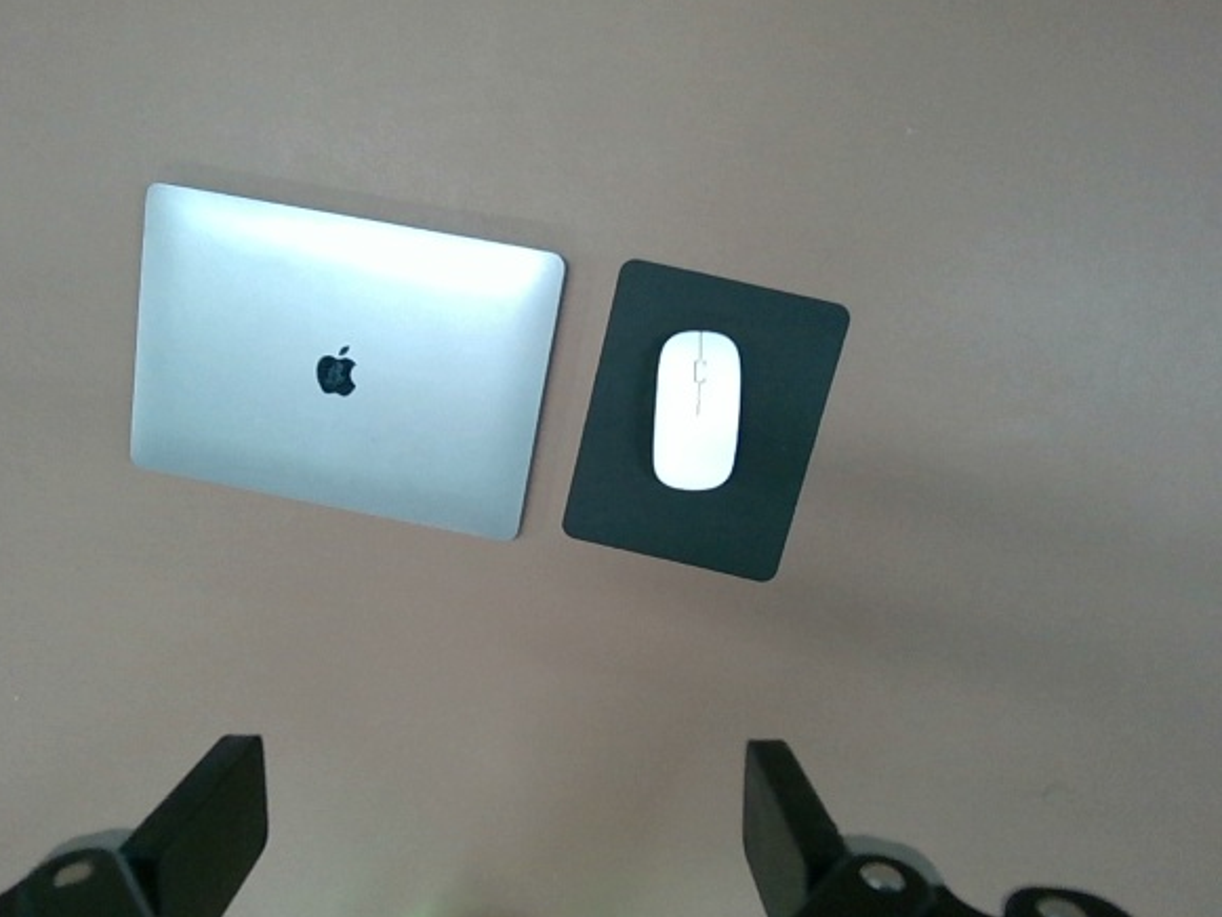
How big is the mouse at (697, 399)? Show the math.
True span: about 11.2 cm
Opposite edges: (692, 491), (702, 332)
Span in the image = sqrt((702 - 692)^2 + (491 - 332)^2) = 159 px
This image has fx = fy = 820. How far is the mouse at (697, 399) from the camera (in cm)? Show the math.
Distance from the camera = focal length * true span / span in the image = 820 * 11.2 / 159 = 57.8 cm
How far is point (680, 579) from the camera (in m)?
0.619
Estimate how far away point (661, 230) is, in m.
0.567
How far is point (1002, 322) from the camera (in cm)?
56.4
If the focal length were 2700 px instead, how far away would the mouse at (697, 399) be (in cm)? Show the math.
Distance from the camera = focal length * true span / span in the image = 2700 * 11.2 / 159 = 190.2 cm
